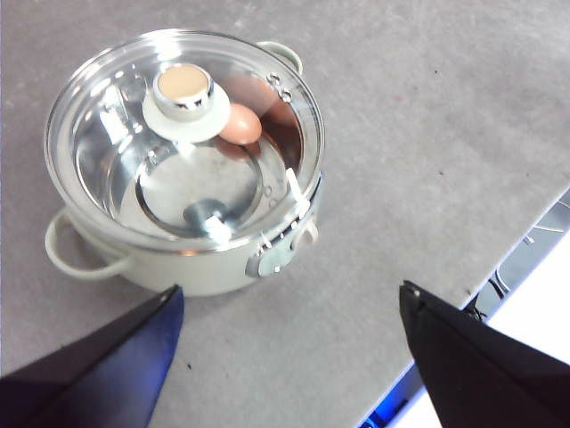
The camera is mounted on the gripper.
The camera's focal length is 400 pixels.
Distance of the pot at column 191, row 268 from camera < 0.16 m? Write 1 for yes and 0 for no.
Answer:
0
Distance of the reddish-brown egg at column 241, row 123 from camera < 0.99 m? Write 1 for yes and 0 for no.
Answer:
1
Distance of the knob at column 184, row 89 from camera < 0.2 m? Write 1 for yes and 0 for no.
Answer:
0
Distance of the spot at column 106, row 331 from camera < 0.2 m? Write 1 for yes and 0 for no.
Answer:
1
Distance of the spot at column 365, row 99 from camera < 0.3 m? Write 1 for yes and 0 for no.
Answer:
0
